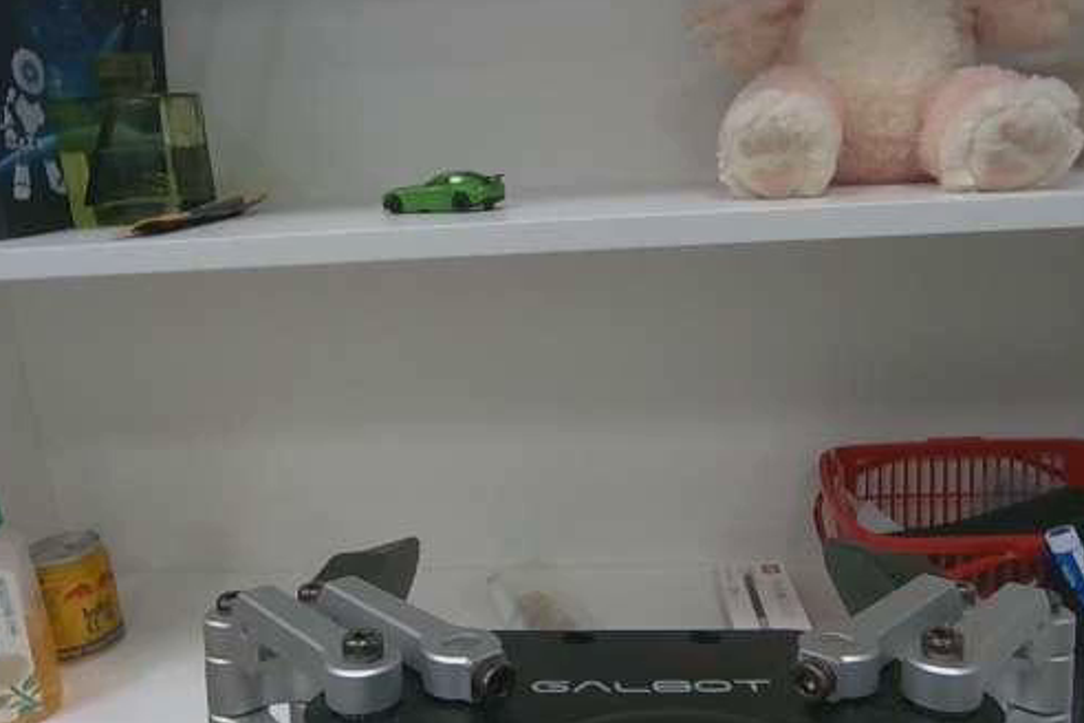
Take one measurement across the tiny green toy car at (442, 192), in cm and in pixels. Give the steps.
Actual size ≈ 7.7 cm
Endpoints: (386, 195), (502, 189)
Size in the image = sqrt((502 - 386)^2 + (195 - 189)^2) = 116 px
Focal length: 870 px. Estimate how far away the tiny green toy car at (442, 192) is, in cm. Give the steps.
Depth = focal length * actual size / size in the image = 870 * 7.7 / 116 = 57.8 cm
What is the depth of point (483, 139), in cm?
70.3
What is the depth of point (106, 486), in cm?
81.5
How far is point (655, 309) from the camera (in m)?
0.729
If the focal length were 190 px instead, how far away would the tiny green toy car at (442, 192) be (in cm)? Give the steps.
Depth = focal length * actual size / size in the image = 190 * 7.7 / 116 = 12.6 cm
